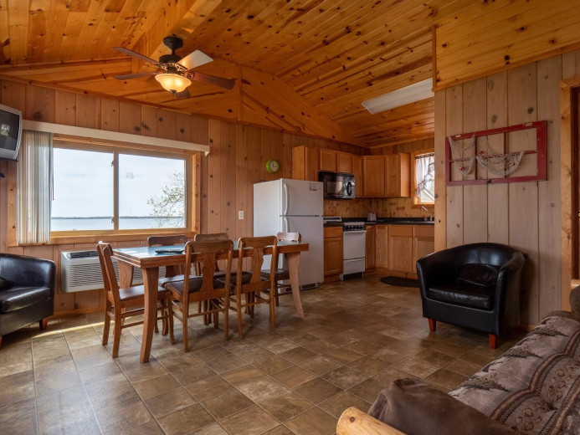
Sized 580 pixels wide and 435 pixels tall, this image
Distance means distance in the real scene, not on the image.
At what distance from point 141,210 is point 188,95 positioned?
1.71 meters

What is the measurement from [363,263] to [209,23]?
4249mm

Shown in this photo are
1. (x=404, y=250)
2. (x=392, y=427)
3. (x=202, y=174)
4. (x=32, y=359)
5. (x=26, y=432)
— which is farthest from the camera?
(x=404, y=250)

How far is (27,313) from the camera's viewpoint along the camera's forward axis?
2.99m

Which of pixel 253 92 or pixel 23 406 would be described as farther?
pixel 253 92

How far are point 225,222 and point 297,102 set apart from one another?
2393mm

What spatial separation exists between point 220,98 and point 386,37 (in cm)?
233

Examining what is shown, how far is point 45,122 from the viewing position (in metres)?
3.59

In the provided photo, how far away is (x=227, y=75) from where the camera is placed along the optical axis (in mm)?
4768

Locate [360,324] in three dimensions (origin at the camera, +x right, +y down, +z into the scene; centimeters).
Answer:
(70, 107, 326)

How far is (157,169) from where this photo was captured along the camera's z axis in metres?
4.48

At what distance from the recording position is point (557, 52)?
2.74 m

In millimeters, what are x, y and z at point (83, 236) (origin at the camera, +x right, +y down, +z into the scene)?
(-2316, 211, 3860)

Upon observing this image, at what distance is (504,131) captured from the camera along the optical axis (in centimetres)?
309

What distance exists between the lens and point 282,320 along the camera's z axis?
135 inches

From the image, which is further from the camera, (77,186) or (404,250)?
(404,250)

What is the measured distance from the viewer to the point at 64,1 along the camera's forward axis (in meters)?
2.72

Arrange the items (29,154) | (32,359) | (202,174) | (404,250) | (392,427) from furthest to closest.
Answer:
(404,250)
(202,174)
(29,154)
(32,359)
(392,427)

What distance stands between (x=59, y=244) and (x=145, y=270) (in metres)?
1.87

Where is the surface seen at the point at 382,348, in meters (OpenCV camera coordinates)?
(0.76, 1.06, 2.66)

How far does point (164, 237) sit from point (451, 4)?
3837 mm

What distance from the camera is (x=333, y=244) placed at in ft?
17.8
